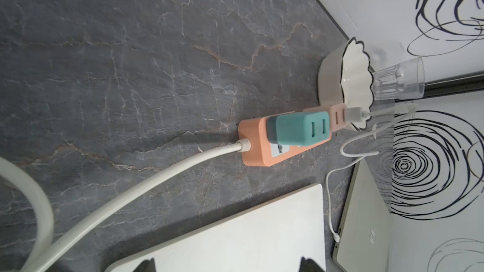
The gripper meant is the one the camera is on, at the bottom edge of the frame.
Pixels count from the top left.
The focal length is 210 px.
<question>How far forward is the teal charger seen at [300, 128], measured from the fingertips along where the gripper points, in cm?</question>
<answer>Approximately 10.9 centimeters</answer>
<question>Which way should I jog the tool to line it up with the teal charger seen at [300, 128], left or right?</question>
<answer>Right</answer>
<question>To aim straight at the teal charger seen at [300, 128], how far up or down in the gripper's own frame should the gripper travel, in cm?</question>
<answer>Up: 2.1 centimeters</answer>
